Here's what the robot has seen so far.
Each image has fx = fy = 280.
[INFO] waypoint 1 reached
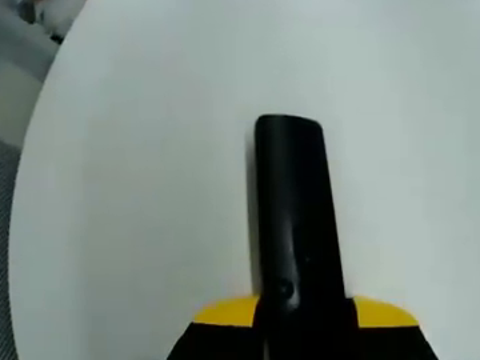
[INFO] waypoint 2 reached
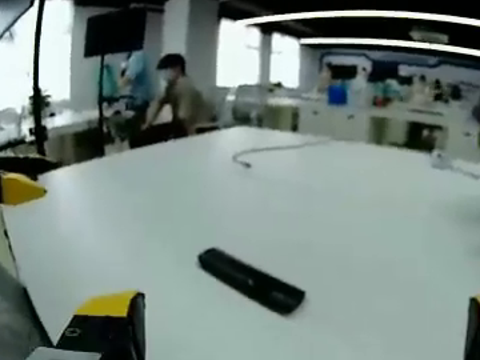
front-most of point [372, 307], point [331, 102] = point [372, 307]
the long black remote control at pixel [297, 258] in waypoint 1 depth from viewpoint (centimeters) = 11.1
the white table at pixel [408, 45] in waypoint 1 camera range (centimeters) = 16.6
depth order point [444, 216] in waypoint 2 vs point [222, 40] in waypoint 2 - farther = point [222, 40] in waypoint 2
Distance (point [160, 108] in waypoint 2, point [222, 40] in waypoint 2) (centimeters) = 307.5
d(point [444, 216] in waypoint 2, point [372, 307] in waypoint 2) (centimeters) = 31.7
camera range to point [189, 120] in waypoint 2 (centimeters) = 244.4
